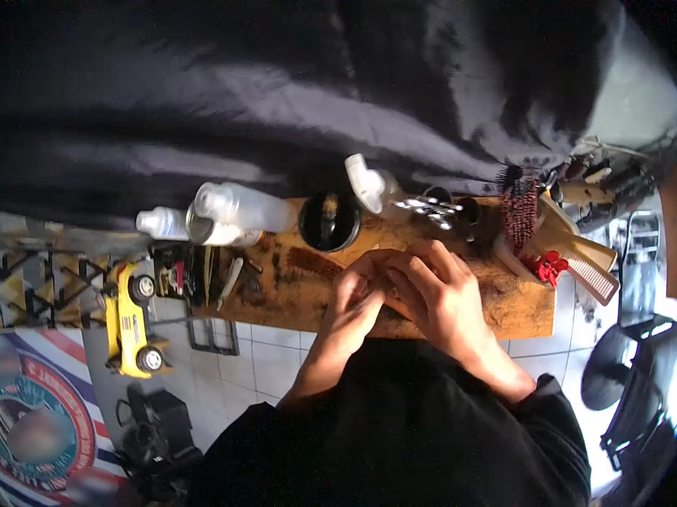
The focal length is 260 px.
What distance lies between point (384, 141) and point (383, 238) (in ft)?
0.663

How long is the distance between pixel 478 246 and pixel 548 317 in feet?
0.564

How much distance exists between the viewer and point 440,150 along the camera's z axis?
24.7cm

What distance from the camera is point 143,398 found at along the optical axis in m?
1.886

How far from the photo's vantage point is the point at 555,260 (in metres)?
0.223

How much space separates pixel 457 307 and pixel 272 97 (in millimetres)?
235

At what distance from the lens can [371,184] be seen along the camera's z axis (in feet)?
0.815

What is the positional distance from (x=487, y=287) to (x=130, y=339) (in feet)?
5.173

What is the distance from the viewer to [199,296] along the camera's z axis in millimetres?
561

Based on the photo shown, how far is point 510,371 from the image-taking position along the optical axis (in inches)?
9.50

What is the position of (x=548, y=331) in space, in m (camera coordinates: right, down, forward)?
(0.342, 0.120, 0.302)

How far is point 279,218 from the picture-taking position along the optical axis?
1.536 feet

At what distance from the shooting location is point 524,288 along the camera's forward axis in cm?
32.2

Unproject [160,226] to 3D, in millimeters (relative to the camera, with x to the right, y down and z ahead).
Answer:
(-347, -57, 421)

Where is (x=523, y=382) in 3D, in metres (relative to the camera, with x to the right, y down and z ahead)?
(0.247, 0.165, 0.244)

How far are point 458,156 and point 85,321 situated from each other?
283.1 cm

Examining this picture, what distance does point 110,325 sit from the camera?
102.3 centimetres
